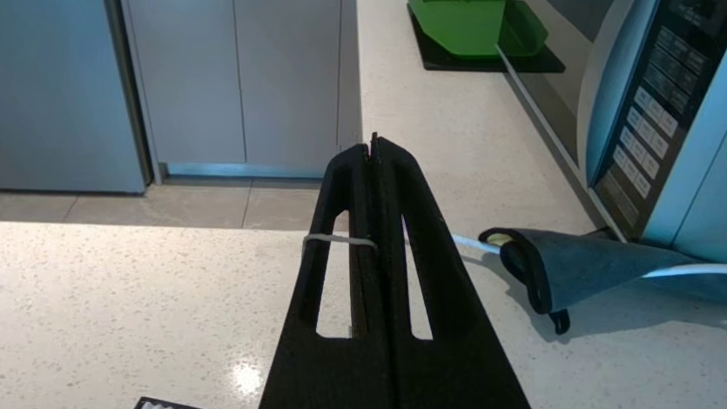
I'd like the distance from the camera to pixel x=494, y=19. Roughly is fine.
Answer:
roughly 95 cm
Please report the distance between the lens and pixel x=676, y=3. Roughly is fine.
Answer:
roughly 44 cm
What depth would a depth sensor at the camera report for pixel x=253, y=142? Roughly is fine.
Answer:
roughly 163 cm
